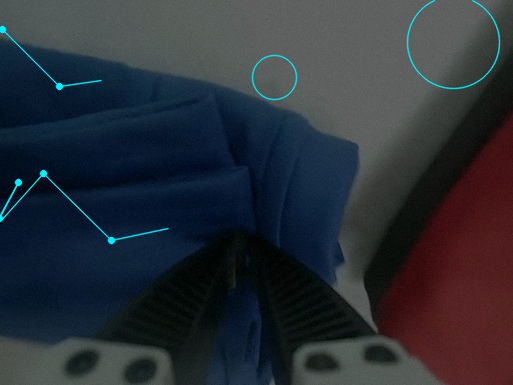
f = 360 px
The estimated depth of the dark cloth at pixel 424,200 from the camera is 12 cm.
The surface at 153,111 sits 11 cm from the camera.
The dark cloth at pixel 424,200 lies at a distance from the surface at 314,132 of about 4 cm.
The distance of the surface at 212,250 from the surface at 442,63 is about 9 cm.
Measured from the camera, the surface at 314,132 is 11 cm away.
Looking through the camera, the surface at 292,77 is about 11 cm away.
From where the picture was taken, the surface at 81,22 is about 11 cm away.
